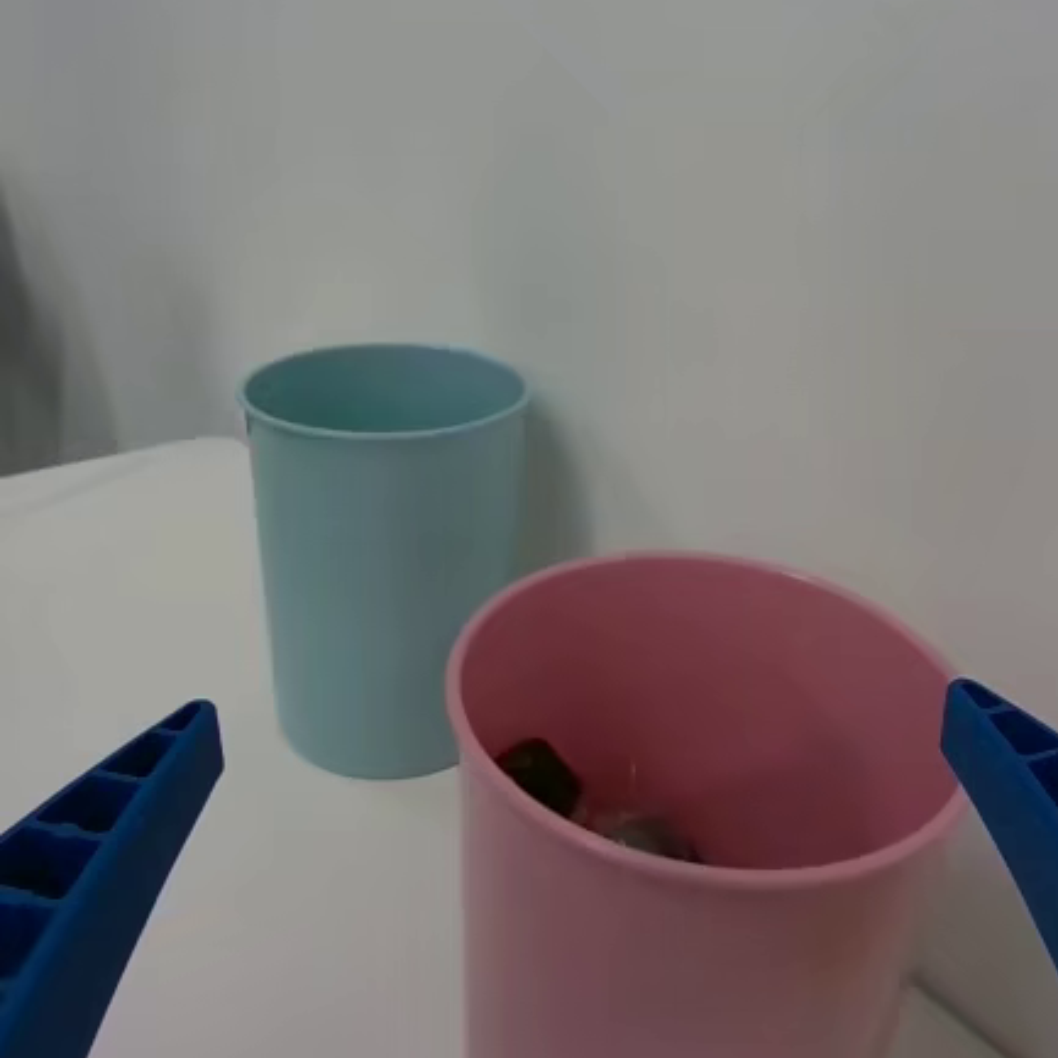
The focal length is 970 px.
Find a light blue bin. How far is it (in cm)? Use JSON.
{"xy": [379, 507], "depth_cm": 49.5}
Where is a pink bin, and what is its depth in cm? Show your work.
Location: (612, 1034)
Edges: (465, 888), (919, 888)
Size in the image = 919 − 465 = 454 px
Actual size ≈ 13.5 cm
Distance = focal length × actual size ÷ size in the image = 970 × 13.5 ÷ 454 = 28.8 cm
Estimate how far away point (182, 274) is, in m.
1.070
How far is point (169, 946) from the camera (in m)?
0.449
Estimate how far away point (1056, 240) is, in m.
0.345
